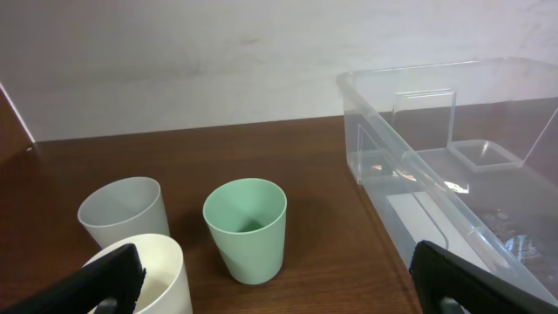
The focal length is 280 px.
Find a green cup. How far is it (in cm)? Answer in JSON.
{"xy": [245, 206], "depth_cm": 30.5}
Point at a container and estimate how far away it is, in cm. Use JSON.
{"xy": [452, 122], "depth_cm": 44.0}
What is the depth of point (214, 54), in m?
0.559
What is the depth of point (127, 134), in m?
0.640
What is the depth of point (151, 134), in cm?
62.8
